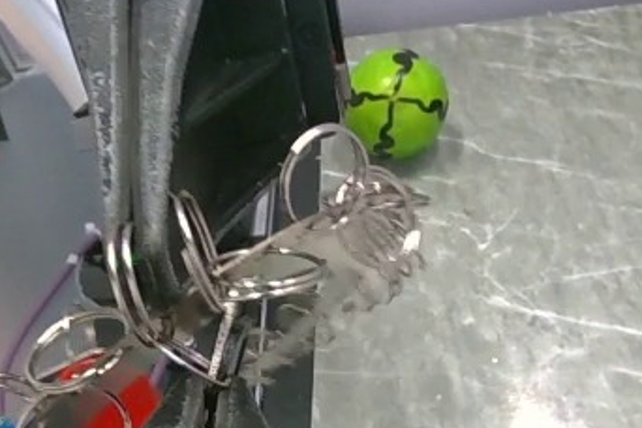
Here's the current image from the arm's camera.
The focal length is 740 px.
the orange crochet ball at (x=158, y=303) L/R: can't see any orange crochet ball
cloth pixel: cloth not found
